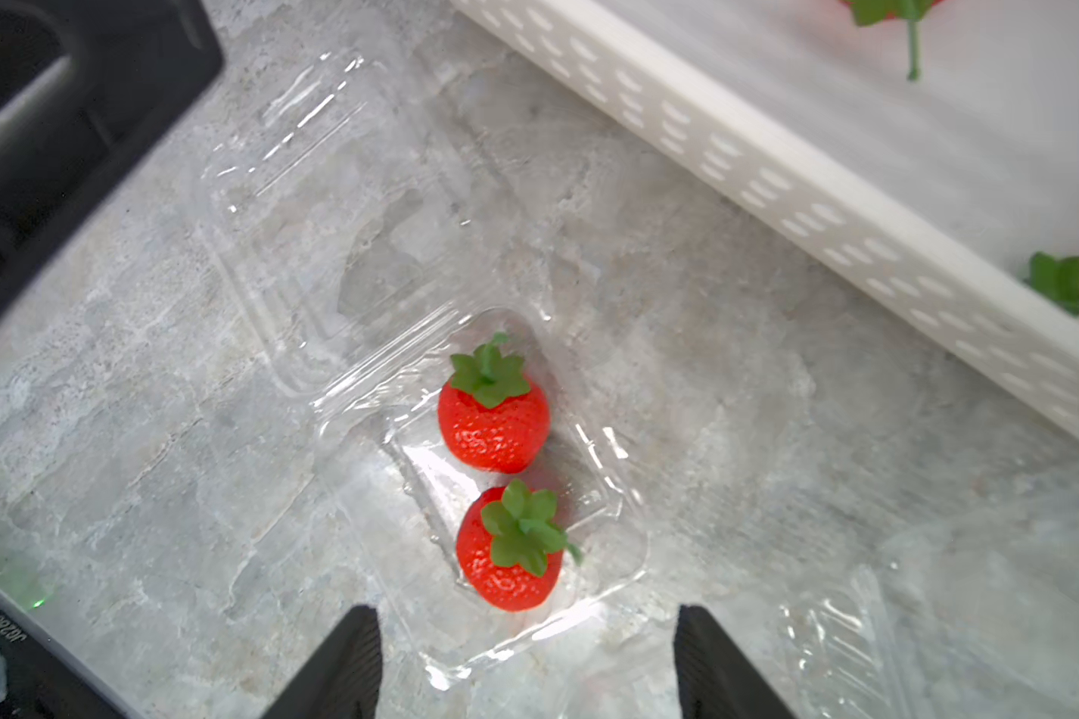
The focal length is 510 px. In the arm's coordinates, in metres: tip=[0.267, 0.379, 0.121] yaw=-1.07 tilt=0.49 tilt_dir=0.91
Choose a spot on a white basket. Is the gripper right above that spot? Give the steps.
White basket: at (918, 183)
Spot straight below the gripper: (596, 477)
Error right in the picture: about 0.108 m
Error up in the picture: about 0.100 m
Picture right, in the arm's axes = (cos(yaw), sin(yaw)) = (cos(-1.07), sin(-1.07)) = (0.480, -0.877)
Picture up, in the arm's axes = (-sin(yaw), cos(yaw)) = (0.877, 0.480)
Move = error right * picture right + error up * picture up = 0.108 * (0.480, -0.877) + 0.100 * (0.877, 0.480) = (0.140, -0.047) m
Goal = tip + move = (0.267, 0.379) + (0.140, -0.047) = (0.407, 0.332) m
Length of the move = sqrt(0.140^2 + (-0.047)^2) = 0.148 m
Lined up (within 0.02 m)? 0.148 >= 0.02, so no
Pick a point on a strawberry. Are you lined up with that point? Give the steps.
Strawberry: at (495, 416)
Spot straight below the gripper: (596, 477)
Error right in the picture: about -0.032 m
Error up in the picture: about 0.025 m
Picture right, in the arm's axes = (cos(yaw), sin(yaw)) = (cos(-1.07), sin(-1.07)) = (0.480, -0.877)
Picture up, in the arm's axes = (-sin(yaw), cos(yaw)) = (0.877, 0.480)
Move = error right * picture right + error up * picture up = -0.032 * (0.480, -0.877) + 0.025 * (0.877, 0.480) = (0.007, 0.040) m
Goal = tip + move = (0.267, 0.379) + (0.007, 0.040) = (0.274, 0.419) m
Length of the move = sqrt(0.007^2 + 0.040^2) = 0.041 m
Lined up (within 0.02 m)? 0.041 >= 0.02, so no
